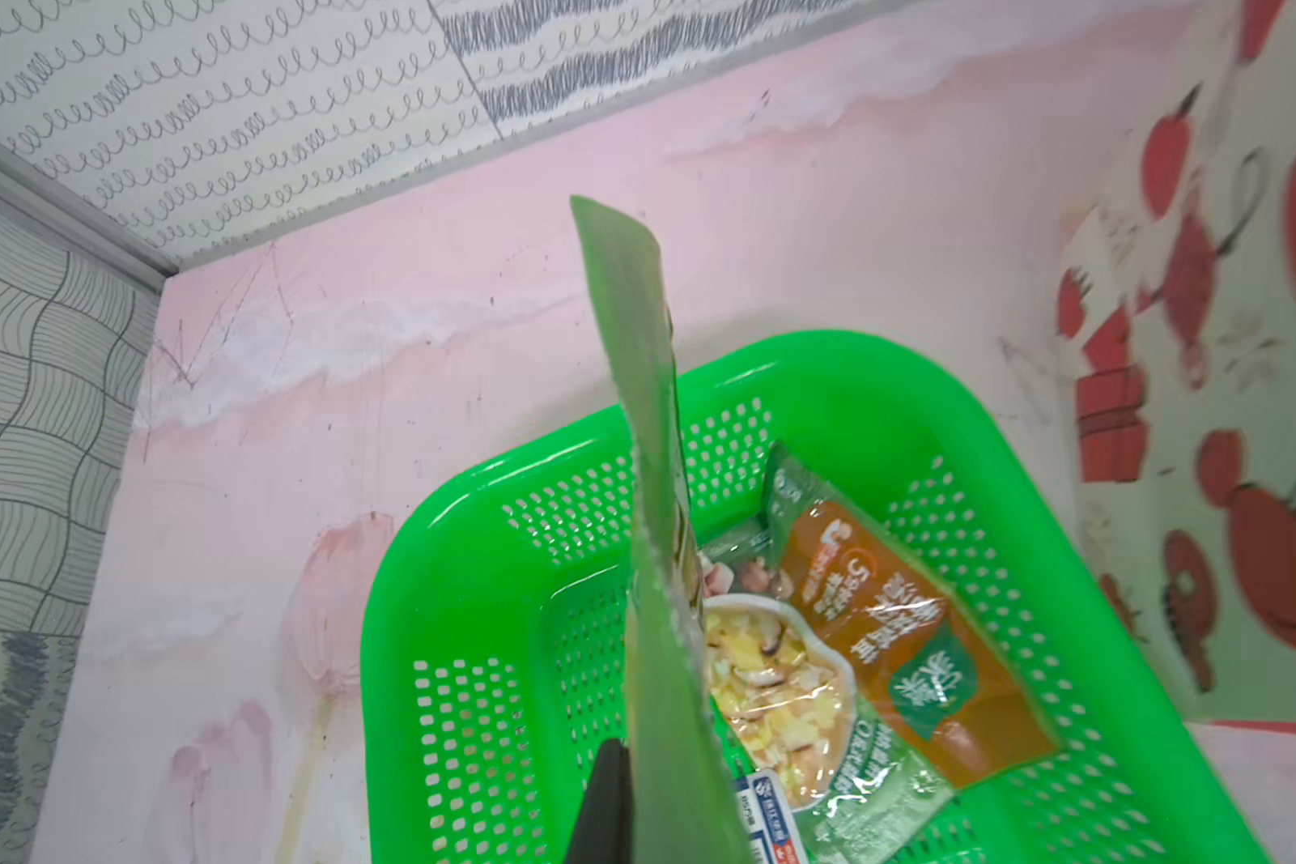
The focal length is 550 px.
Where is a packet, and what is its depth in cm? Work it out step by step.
Position in the image: (874, 602)
Opposite edges: (842, 655), (940, 578)
Size in pixels = sqrt((940 - 842)^2 + (655 - 578)^2) = 125 px
Real size: about 5.4 cm
Depth = focal length * real size / size in pixels = 550 * 5.4 / 125 = 23.8 cm
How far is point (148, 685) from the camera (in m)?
0.380
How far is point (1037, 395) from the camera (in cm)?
28.6
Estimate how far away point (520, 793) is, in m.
0.257
